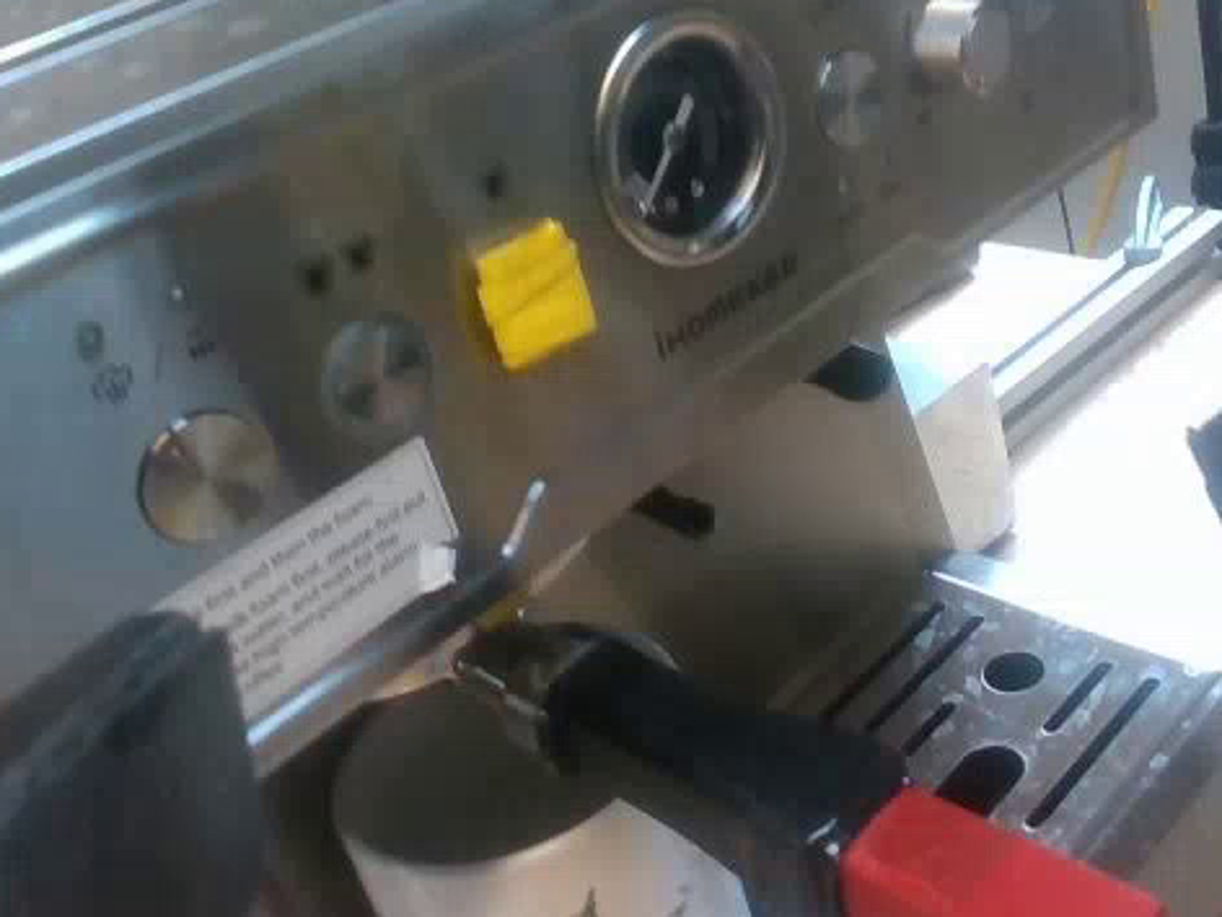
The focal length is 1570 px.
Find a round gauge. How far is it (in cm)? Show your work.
Pixel: (692, 104)
Edges: (689, 14), (689, 262)
Size in the image = 262 - 14 = 248 px
Physical size ~ 4.4 cm
Distance from the camera = focal length * physical size / size in the image = 1570 * 4.4 / 248 = 27.9 cm
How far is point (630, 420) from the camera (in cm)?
28.3
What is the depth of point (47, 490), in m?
0.207
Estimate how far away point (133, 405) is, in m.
0.214
